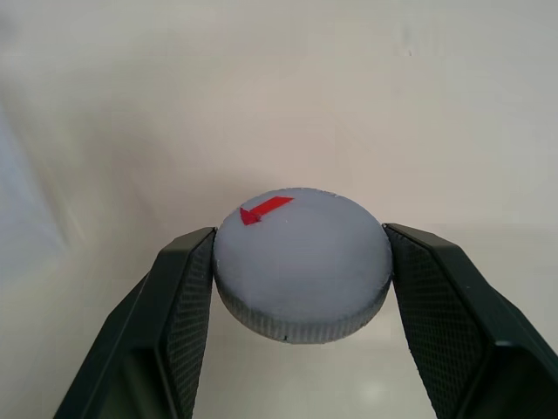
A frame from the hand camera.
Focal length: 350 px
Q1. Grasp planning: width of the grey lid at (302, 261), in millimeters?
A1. In reality, the grey lid at (302, 261) is 46 mm wide.

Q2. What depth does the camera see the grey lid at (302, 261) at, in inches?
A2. Looking through the camera, the grey lid at (302, 261) is about 3.4 in away.

